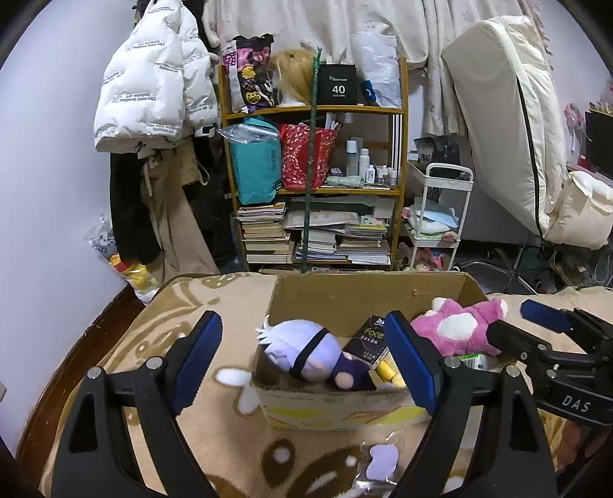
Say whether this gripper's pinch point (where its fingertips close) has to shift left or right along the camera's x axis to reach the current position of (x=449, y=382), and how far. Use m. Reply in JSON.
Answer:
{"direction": "right", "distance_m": 0.050}

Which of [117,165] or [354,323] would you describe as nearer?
[354,323]

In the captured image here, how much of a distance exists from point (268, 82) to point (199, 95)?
0.290 meters

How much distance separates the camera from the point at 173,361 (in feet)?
0.226

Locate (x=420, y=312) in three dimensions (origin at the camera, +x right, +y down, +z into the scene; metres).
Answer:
(0.156, 0.083, 0.279)

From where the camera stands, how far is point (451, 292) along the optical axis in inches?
10.30

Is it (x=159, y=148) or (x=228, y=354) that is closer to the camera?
(x=228, y=354)

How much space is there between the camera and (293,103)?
784 mm

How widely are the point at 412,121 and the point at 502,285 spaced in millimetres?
917

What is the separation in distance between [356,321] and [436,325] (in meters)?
0.111

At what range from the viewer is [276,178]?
87.0 cm

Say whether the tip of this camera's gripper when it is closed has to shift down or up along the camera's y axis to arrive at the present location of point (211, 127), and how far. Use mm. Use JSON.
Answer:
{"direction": "up", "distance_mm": 471}

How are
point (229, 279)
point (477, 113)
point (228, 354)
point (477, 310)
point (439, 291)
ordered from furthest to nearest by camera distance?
1. point (477, 113)
2. point (229, 279)
3. point (228, 354)
4. point (439, 291)
5. point (477, 310)

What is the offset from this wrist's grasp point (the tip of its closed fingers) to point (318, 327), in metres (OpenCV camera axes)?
(0.013, 0.029, 0.056)

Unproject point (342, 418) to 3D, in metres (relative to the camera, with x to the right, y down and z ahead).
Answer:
(0.035, 0.150, 0.169)

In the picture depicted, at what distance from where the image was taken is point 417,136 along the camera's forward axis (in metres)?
0.964

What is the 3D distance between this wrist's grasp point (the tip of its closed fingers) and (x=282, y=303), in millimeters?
142

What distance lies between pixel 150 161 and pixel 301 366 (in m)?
0.878

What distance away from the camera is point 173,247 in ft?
3.045

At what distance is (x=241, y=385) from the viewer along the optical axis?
247mm

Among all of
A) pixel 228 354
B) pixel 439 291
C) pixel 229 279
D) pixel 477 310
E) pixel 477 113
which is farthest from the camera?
pixel 477 113

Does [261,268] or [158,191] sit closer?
[158,191]

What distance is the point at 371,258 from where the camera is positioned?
1018 mm

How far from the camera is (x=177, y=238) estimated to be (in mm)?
910

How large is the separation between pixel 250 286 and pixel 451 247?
751 millimetres

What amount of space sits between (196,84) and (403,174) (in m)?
0.812

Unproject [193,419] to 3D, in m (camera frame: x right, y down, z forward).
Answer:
(-0.128, 0.197, 0.200)
